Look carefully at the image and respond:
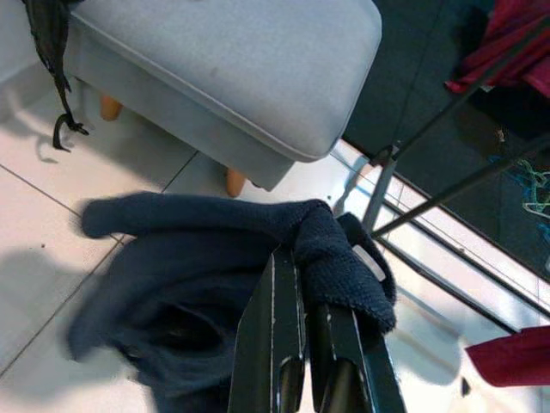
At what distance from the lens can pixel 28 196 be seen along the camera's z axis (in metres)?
0.685

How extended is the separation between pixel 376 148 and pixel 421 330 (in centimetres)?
52.5

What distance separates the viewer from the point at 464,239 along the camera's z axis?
111.6 cm

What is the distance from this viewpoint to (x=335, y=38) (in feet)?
2.118

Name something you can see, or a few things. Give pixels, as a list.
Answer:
- garment (198, 284)

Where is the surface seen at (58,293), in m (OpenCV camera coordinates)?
(-0.399, 0.162, 0.635)

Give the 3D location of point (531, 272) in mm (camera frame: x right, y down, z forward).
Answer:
(856, 227, 1174)

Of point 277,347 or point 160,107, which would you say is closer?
point 277,347

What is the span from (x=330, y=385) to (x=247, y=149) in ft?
1.973

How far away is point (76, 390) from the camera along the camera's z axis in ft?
1.924

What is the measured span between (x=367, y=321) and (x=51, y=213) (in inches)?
30.30

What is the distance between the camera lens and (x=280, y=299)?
75 mm

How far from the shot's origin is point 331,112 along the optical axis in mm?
595

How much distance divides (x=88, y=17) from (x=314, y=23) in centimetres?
37.3

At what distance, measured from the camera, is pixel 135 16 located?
1.698 feet

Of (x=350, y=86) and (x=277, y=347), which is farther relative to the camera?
(x=350, y=86)

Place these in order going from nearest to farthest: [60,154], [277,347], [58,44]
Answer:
1. [277,347]
2. [58,44]
3. [60,154]

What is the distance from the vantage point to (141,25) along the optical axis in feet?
1.700
